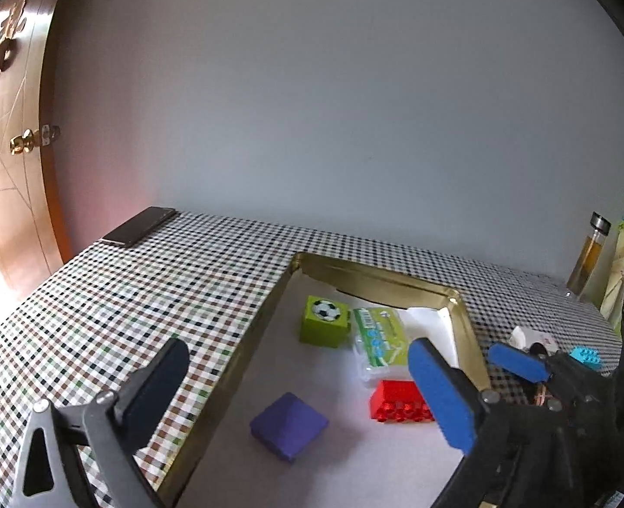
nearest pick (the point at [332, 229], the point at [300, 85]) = point at [300, 85]
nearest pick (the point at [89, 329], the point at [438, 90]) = point at [89, 329]
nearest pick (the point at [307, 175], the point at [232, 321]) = point at [232, 321]
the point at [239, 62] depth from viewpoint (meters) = 0.372
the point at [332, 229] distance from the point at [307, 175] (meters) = 0.112
